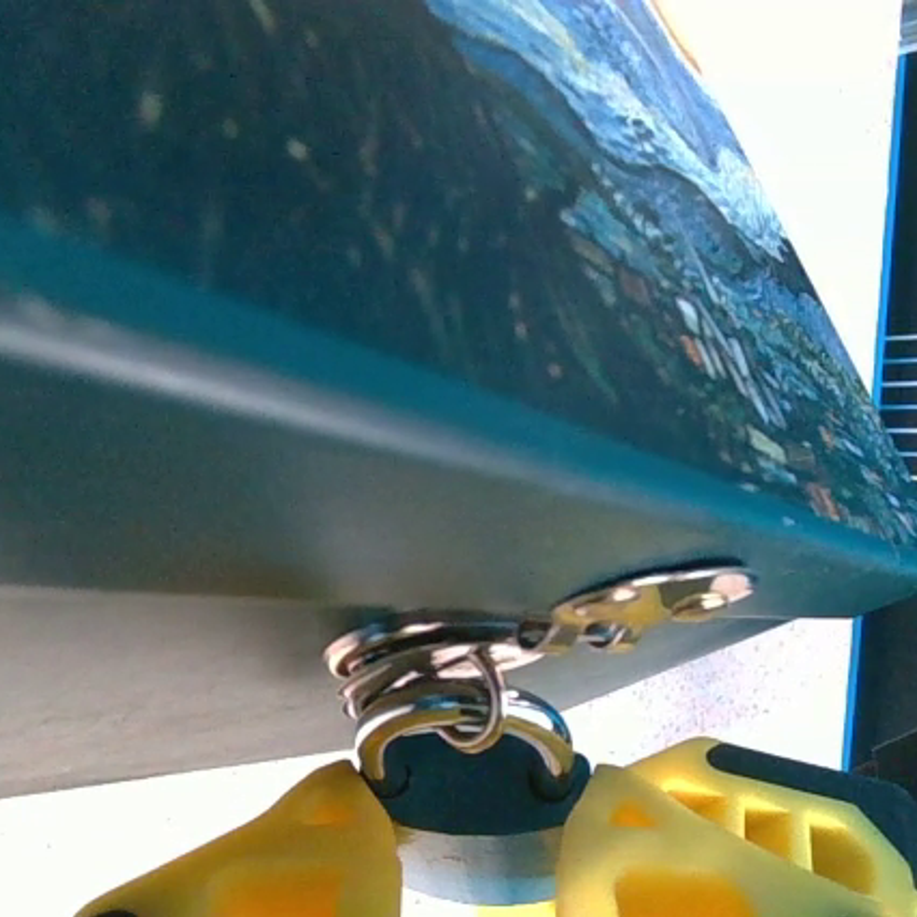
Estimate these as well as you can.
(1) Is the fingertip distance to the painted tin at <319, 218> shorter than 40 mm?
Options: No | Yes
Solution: No
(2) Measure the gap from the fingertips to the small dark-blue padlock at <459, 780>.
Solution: 10 mm
